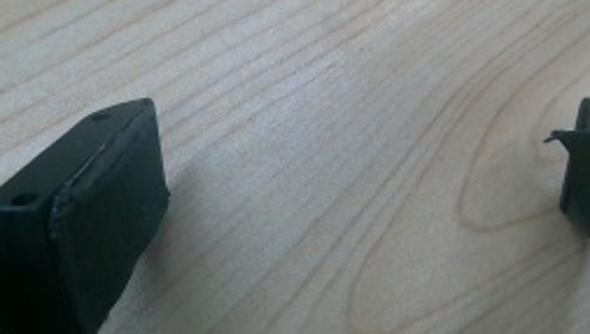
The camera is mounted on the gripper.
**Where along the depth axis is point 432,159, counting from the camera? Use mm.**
The range from the camera to point 432,159 is 104 millimeters.

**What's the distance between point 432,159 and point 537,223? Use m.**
Measured in 3D, the distance from point 432,159 to point 537,223 is 0.024 meters.

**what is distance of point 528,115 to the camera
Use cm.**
The distance between the lens and point 528,115 is 10.7 centimeters.

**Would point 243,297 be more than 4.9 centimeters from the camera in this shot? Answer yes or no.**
yes

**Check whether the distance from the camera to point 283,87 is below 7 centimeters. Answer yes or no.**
no

